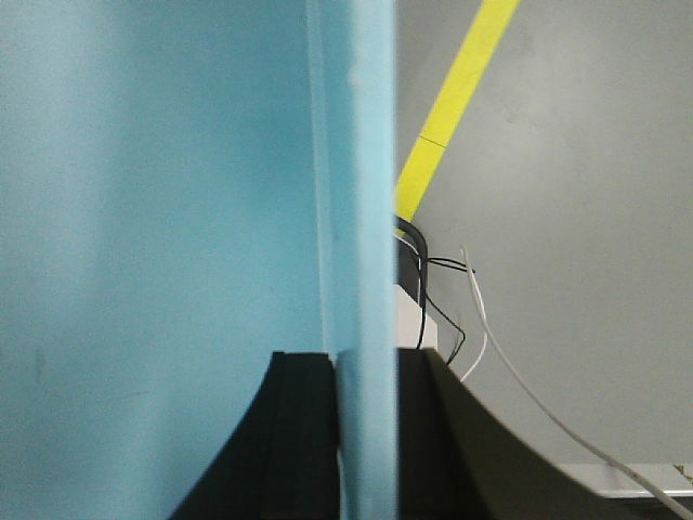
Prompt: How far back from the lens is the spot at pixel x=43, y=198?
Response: 172 millimetres

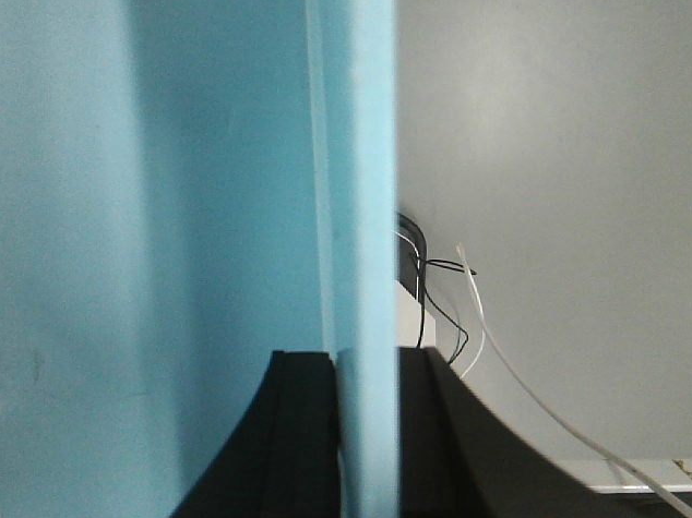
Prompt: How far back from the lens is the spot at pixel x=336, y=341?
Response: 134 millimetres

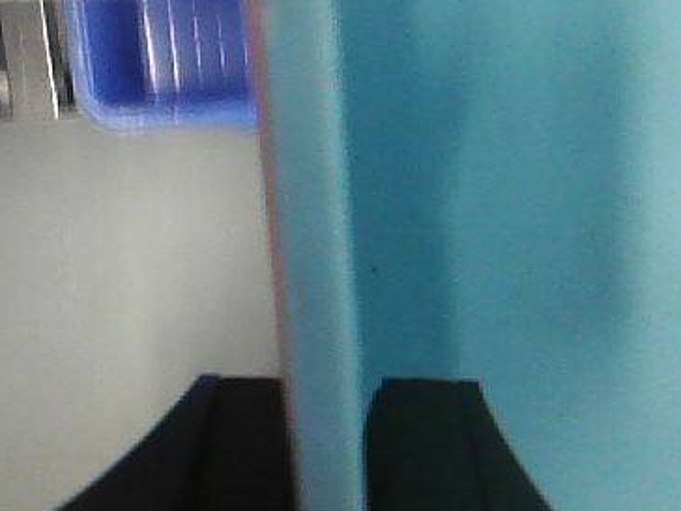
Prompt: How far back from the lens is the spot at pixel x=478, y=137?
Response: 159 millimetres

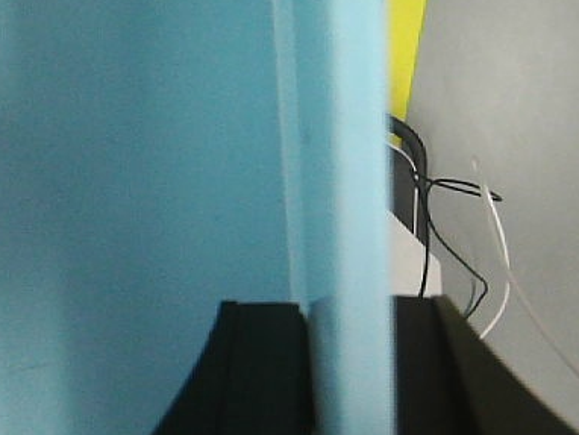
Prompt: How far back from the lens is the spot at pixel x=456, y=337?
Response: 100 millimetres

